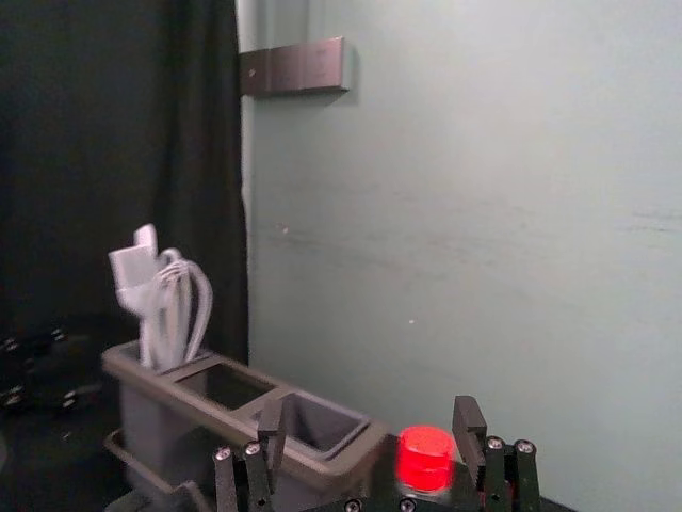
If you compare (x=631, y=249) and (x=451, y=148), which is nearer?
(x=631, y=249)

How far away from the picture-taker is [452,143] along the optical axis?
723 millimetres

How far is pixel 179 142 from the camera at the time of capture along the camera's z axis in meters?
0.899

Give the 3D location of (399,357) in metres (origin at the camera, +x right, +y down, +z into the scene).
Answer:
(0.118, 0.203, 0.843)

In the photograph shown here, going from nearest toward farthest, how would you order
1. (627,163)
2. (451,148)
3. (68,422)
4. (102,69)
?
(68,422) → (627,163) → (451,148) → (102,69)

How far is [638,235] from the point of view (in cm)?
59.7

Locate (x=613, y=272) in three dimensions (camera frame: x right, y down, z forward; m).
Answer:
(0.407, 0.023, 0.621)

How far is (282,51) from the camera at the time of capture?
0.836m

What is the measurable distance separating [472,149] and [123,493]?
26.36 inches

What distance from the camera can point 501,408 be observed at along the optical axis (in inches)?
29.32

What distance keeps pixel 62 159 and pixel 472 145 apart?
2.443ft

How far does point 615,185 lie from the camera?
1.981 feet

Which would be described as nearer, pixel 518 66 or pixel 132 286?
pixel 132 286

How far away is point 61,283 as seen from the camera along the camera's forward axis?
821 mm

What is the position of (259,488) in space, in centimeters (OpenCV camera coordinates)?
(-2.4, 6.8, 12.3)

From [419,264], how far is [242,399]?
1.806ft

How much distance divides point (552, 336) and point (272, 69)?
2.397 feet

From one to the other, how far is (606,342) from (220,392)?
0.602 m

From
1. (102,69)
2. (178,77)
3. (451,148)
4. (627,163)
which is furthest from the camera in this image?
(178,77)

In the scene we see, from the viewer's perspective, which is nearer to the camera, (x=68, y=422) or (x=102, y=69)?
(x=68, y=422)

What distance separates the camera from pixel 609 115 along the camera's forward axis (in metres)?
0.596

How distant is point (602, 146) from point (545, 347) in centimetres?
32.4

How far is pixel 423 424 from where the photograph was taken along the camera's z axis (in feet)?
2.741
